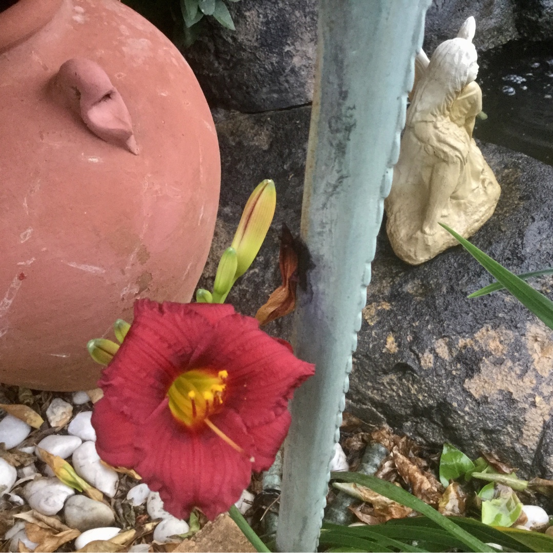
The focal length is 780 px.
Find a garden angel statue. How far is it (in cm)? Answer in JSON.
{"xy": [441, 156], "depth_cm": 62.1}
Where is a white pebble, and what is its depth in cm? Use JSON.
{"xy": [94, 469], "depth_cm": 56.5}
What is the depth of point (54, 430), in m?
0.59
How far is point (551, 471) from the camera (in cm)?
56.9
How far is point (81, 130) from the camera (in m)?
0.46
